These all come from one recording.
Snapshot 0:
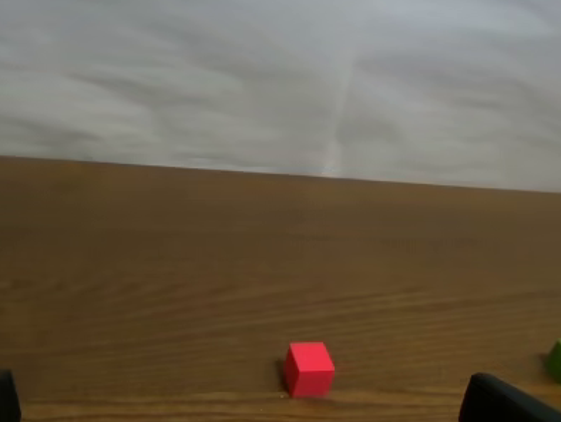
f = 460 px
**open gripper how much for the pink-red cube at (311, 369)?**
3.5 cm.

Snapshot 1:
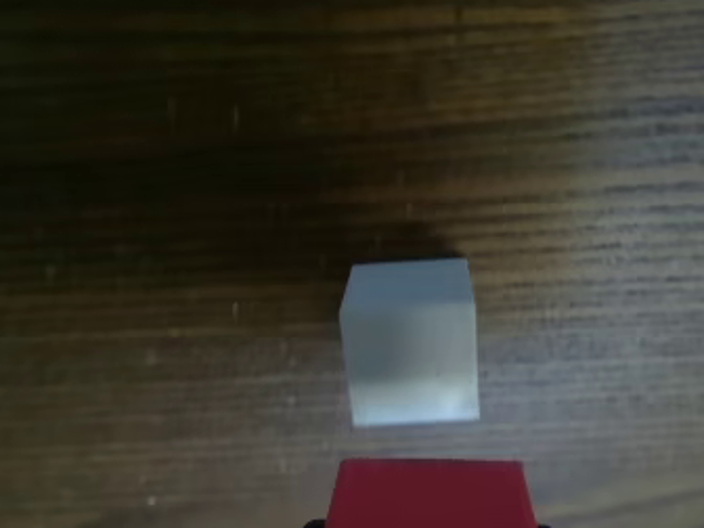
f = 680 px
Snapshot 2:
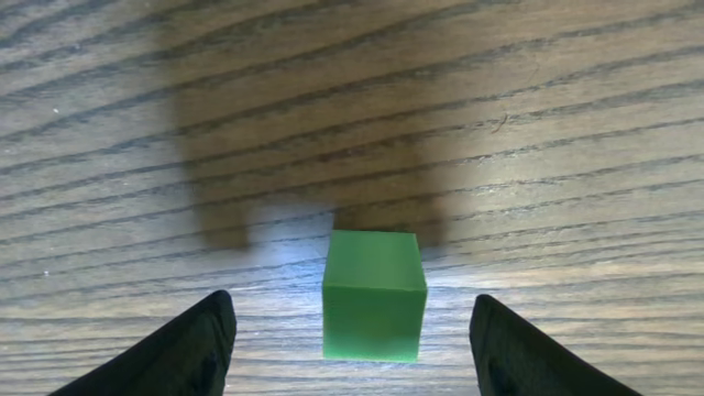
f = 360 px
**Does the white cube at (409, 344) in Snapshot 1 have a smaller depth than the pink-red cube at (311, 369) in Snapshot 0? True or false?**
True.

